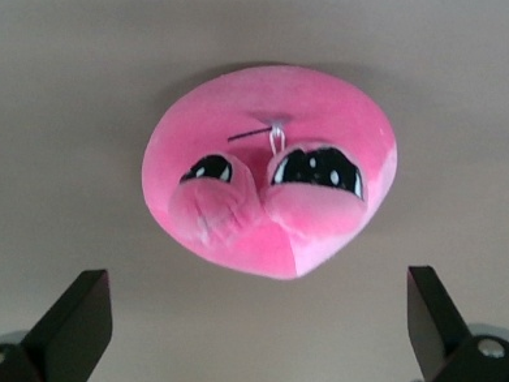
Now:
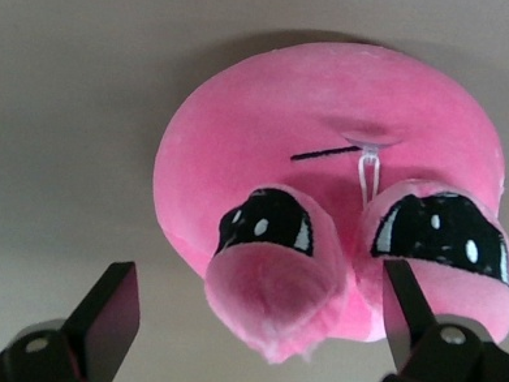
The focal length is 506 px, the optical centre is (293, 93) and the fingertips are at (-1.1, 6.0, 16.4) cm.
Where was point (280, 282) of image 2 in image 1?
[208, 196]
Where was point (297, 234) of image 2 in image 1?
[222, 172]
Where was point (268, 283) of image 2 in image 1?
[201, 197]
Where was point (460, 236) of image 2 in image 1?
[327, 169]
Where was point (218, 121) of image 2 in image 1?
[180, 123]
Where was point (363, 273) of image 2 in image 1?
[266, 196]
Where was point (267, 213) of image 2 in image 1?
[204, 164]
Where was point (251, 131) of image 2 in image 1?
[202, 125]
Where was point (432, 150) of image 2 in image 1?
[324, 127]
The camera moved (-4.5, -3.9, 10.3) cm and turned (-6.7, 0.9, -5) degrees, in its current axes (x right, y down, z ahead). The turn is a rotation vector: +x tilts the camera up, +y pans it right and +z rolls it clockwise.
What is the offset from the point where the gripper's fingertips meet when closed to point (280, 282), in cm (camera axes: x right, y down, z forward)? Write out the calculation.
Match in image 1: (208, 196)
Lens distortion: small
Without the rotation = (208, 196) rotated by (6.7, -0.9, 5) degrees = (195, 128)
Shift in y = 128 - 282 = -154 px
Pixels from centre = 128 - 93 = 35 px
Depth = (focal length * move down - pixels from centre * move ahead) / shift = (506 * (-3.9) - 35 * 10.3) / (-154) = (-1973.4 - 360.5) / (-154) = -2333.9 / (-154) = 15.2 cm
Right of the camera = (x - centre x) * depth / focal length = (280 - 293) * 15.2 / 506 = -0.4 cm
Down from the camera = (y - centre y) * depth / focal length = (282 - 93) * 15.2 / 506 = 5.7 cm
Offset = (right, down, depth) - fingertips = (-0.4, 5.7, 15.2) - (-1.1, 6.0, 16.4) = (0.7, -0.3, -1.2) cm
Between the fingers? yes
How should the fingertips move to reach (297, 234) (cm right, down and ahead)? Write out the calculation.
Match in image 1: (222, 172)
Lens distortion: small
Without the rotation = (222, 172) rotated by (6.7, -0.9, 5) degrees = (211, 106)
Shift in y = 106 - 234 = -128 px
Pixels from centre = 106 - 93 = 13 px
Depth = (focal length * move down - pixels from centre * move ahead) / shift = (506 * (-3.9) - 13 * 10.3) / (-128) = (-1973.4 - 133.9) / (-128) = -2107.3 / (-128) = 16.5 cm
Right of the camera = (x - centre x) * depth / focal length = (297 - 293) * 16.5 / 506 = 0.1 cm
Down from the camera = (y - centre y) * depth / focal length = (234 - 93) * 16.5 / 506 = 4.6 cm
Offset = (right, down, depth) - fingertips = (0.1, 4.6, 16.5) - (-1.1, 6.0, 16.4) = (1.2, -1.4, 0.1) cm
Between the fingers? maybe
